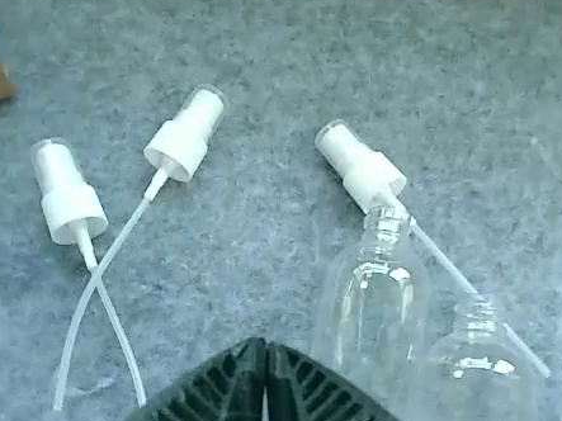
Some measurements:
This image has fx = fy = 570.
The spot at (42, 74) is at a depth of 28.8 cm.
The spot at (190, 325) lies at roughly 23.7 cm from the camera.
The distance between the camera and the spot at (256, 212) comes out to 25.6 cm.
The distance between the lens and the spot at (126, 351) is 22.9 cm.
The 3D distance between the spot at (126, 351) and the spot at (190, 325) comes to 2.7 cm.
